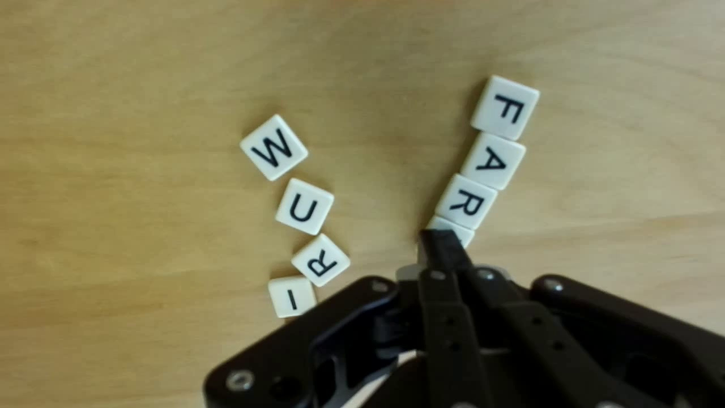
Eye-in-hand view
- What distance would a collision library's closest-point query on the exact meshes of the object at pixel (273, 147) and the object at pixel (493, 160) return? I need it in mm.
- 59 mm.
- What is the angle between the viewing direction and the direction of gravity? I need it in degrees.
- 24°.
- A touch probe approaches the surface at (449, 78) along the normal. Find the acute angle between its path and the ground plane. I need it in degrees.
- 90°.
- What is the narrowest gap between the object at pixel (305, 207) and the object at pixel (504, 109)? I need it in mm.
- 58 mm.
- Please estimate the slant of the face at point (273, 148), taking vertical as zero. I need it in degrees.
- 90°.
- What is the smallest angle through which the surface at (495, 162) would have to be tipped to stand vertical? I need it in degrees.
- 89°.
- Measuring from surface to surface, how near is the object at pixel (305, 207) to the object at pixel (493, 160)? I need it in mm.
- 51 mm.
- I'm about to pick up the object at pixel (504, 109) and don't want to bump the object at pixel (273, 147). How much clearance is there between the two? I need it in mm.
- 61 mm.
